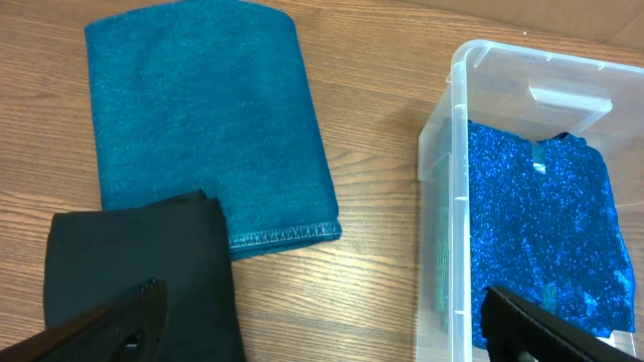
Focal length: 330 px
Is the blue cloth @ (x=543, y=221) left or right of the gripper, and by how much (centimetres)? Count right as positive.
22.8

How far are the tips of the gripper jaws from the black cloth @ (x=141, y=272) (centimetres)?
22.3

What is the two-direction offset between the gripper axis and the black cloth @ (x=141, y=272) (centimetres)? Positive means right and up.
-14.5, -10.7

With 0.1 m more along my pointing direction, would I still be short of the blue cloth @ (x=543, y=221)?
Yes

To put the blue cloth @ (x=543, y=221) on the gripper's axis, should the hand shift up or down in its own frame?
down

